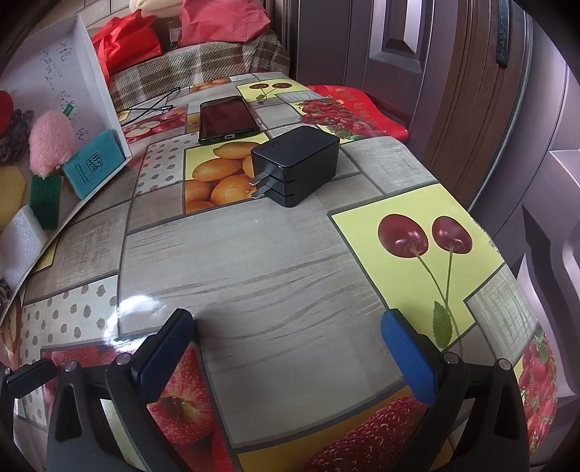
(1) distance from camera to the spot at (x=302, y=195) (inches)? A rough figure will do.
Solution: 6 inches, roughly.
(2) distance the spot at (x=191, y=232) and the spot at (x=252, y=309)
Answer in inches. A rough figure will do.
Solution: ~3 inches
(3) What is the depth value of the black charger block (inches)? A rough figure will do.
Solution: 5 inches or so.
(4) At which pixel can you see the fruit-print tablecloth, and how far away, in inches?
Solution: (x=272, y=261), 5 inches
